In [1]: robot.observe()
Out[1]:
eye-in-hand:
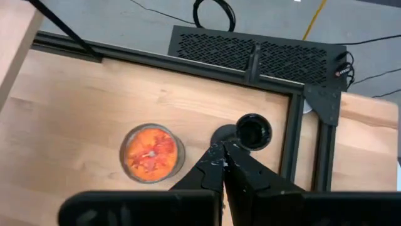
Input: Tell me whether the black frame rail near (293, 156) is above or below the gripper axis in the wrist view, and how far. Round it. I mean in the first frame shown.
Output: Down 12 centimetres.
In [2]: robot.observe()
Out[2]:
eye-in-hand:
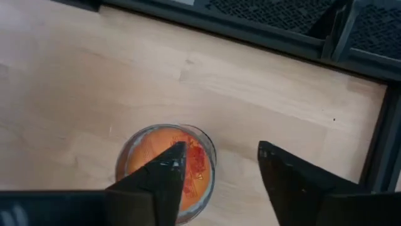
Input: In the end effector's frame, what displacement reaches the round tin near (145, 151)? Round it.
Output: Left 6 centimetres / down 3 centimetres / forward 5 centimetres.
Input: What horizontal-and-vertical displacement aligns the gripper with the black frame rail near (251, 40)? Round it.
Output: Right 5 centimetres / up 5 centimetres.
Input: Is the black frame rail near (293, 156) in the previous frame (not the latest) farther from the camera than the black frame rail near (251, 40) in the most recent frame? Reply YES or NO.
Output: YES.
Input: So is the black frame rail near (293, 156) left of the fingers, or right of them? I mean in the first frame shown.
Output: Right.
